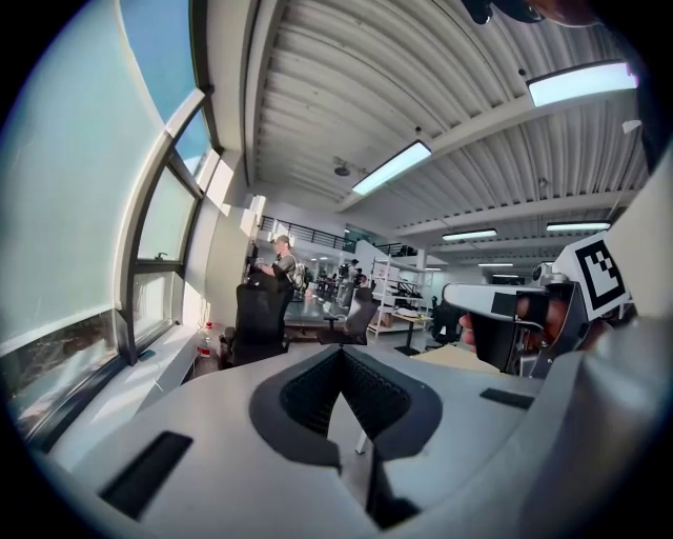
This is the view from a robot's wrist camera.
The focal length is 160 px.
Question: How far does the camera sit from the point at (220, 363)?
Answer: 128.5 centimeters.

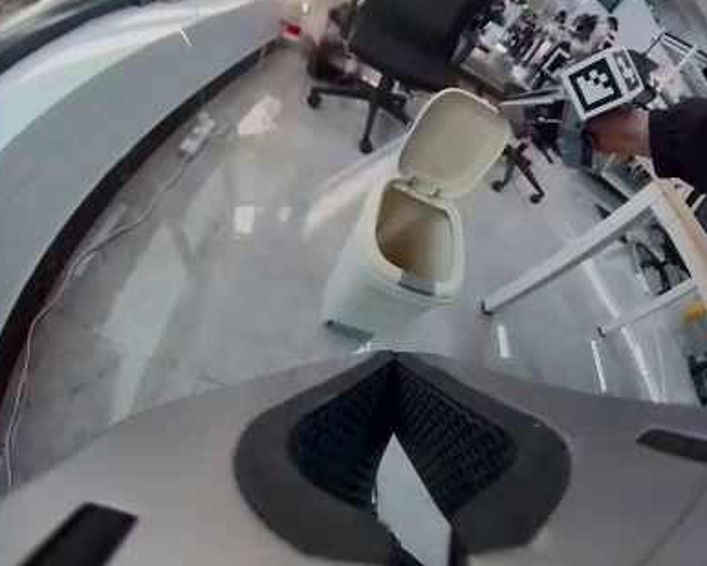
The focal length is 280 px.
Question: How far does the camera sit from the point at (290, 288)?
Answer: 79.2 centimeters.

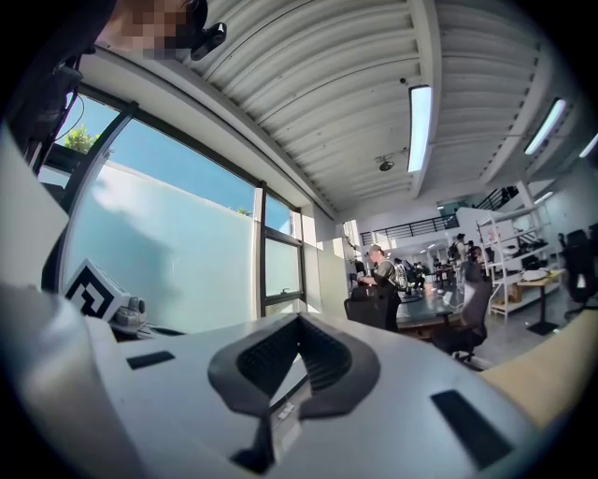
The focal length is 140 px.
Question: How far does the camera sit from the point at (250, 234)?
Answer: 153.6 centimeters.

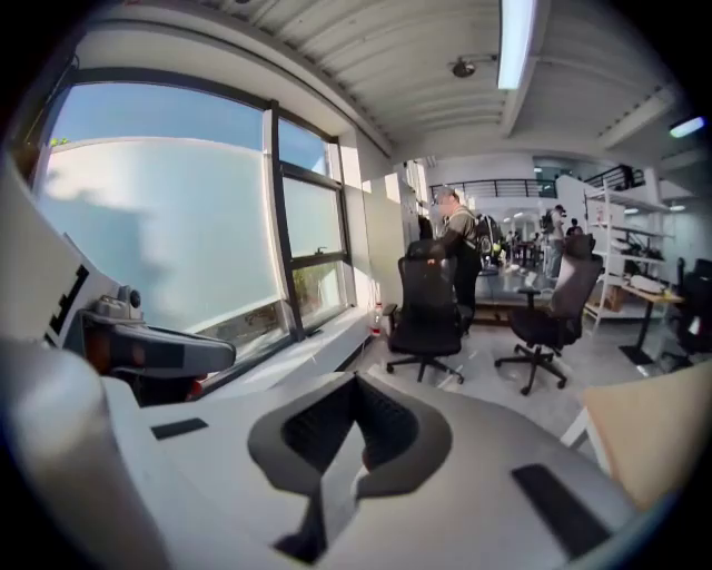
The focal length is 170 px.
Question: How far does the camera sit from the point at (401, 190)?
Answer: 155.0 centimeters.

